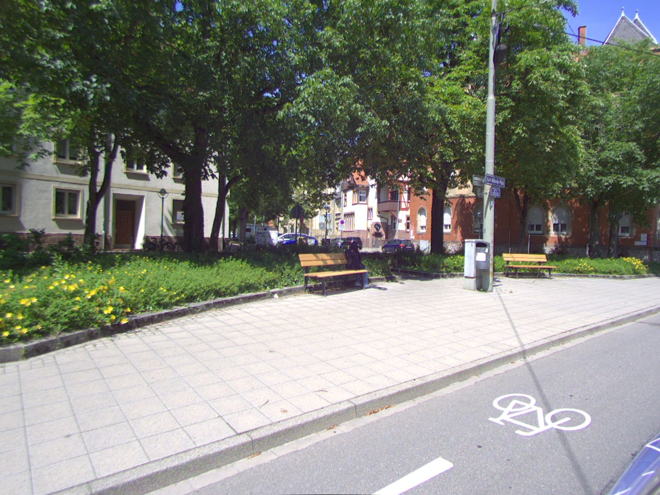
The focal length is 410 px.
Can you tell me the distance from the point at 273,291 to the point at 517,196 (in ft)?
96.7

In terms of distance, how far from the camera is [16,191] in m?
21.3

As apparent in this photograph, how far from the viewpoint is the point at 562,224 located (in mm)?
35427

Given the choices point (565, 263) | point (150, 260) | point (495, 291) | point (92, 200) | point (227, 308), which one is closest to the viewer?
point (227, 308)

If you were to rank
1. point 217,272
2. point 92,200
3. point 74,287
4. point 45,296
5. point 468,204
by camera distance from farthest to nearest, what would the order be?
point 468,204 > point 92,200 > point 217,272 > point 74,287 > point 45,296

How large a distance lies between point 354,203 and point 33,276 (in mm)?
57617

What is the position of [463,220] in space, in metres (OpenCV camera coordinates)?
(11.68, -2.24, 35.89)

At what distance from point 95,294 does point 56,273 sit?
1305mm

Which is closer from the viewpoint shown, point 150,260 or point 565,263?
point 150,260

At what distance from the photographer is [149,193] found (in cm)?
2648

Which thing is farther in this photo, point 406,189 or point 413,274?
point 406,189

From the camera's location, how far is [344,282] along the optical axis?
1029 centimetres

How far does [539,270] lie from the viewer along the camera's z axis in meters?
15.7

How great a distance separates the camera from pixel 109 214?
24.8 meters

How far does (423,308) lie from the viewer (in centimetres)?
778

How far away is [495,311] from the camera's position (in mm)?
7904

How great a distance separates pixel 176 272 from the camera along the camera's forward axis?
24.8ft

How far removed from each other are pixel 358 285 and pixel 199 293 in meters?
4.48

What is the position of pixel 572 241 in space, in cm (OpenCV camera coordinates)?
(2076, -46, 3501)

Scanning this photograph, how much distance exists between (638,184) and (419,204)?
2506 centimetres

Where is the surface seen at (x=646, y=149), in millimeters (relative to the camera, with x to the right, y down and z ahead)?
(16675, -4949, 21525)

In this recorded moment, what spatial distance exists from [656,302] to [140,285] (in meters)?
11.7

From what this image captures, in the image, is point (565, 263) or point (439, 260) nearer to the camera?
point (439, 260)
